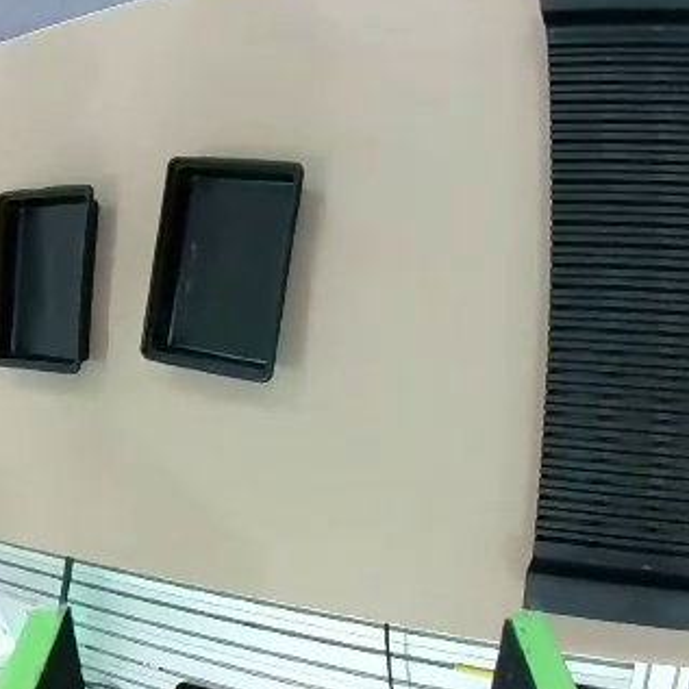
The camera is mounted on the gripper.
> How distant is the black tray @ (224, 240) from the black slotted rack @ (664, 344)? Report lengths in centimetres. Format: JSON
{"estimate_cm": 39.3}
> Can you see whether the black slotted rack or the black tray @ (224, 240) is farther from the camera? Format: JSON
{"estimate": "black tray"}
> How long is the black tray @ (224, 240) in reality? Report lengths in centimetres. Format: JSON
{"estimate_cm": 18.8}
